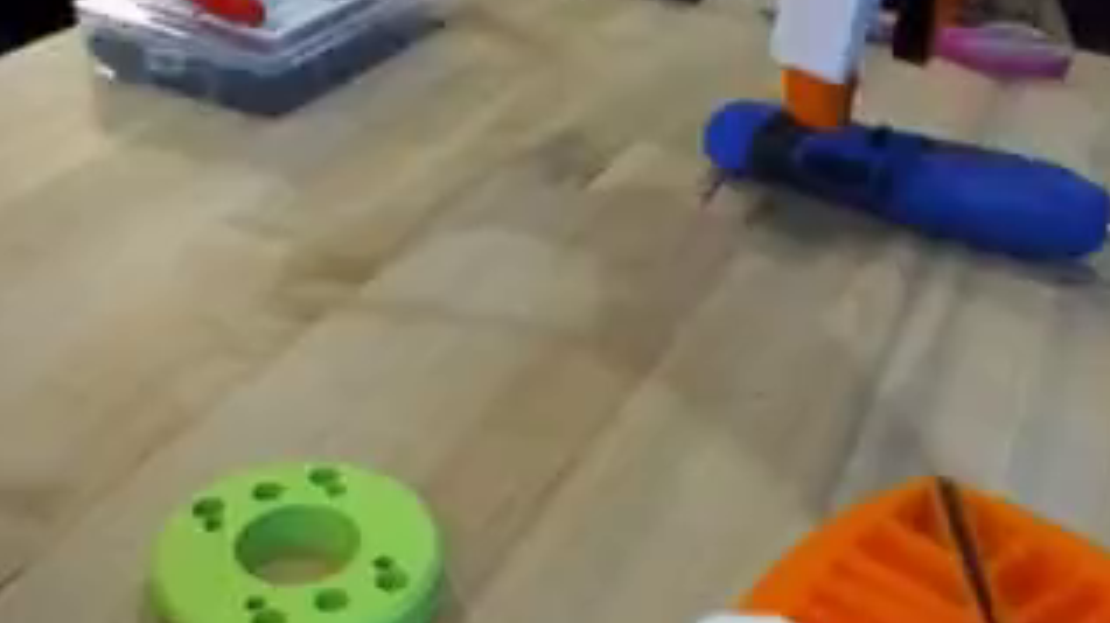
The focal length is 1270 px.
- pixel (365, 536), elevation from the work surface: 0.02m.
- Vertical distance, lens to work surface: 0.28m.
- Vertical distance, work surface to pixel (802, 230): 0.00m.
